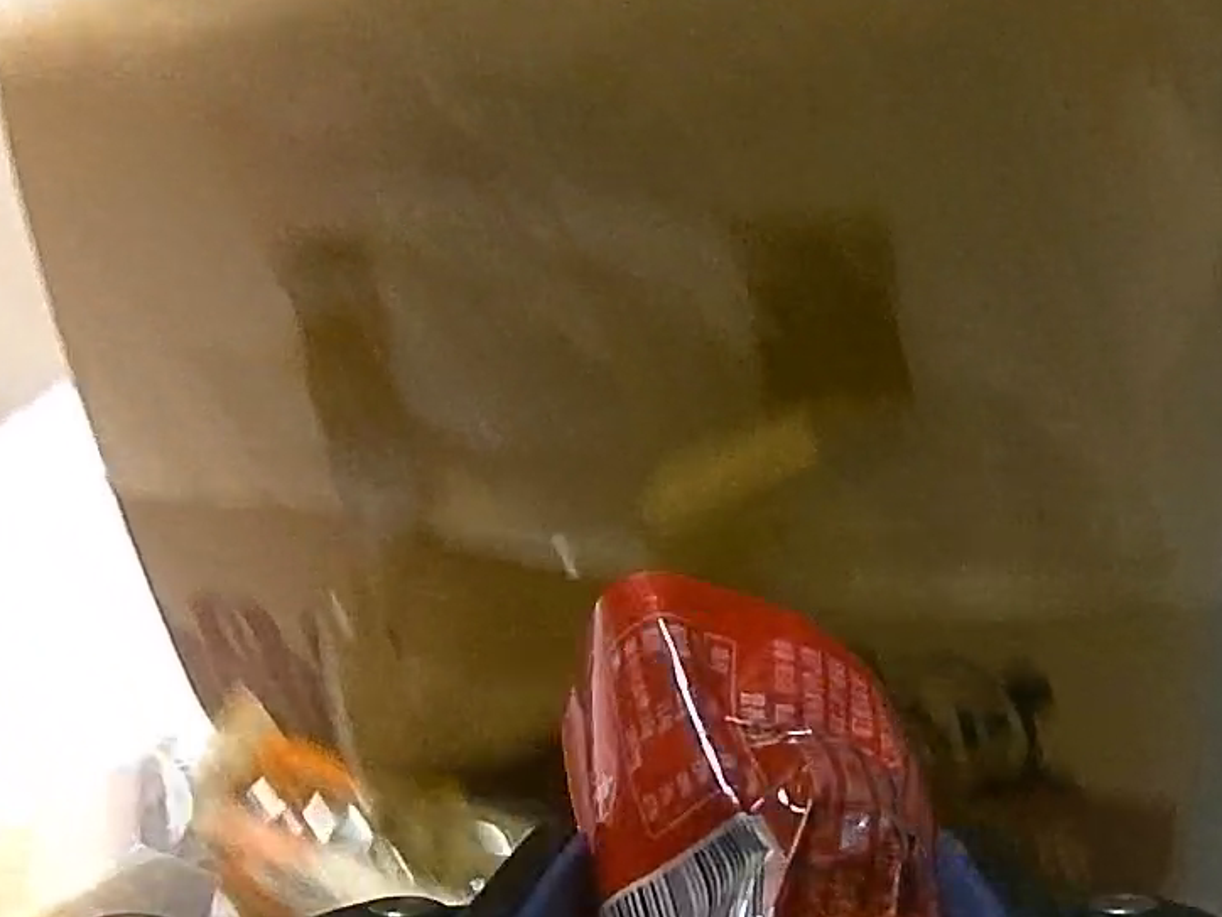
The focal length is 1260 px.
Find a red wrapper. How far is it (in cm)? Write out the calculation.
Position in the image: (741, 774)
Edge pixels: (591, 851), (932, 842)
Apparent span = √((932 − 591)² + (851 − 842)²) = 341 px
Actual span ≈ 3.5 cm
Depth = focal length × actual span / apparent span = 1260 × 3.5 / 341 = 12.9 cm
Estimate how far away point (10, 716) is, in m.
0.39
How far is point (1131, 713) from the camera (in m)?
0.24
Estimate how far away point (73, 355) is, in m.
0.30
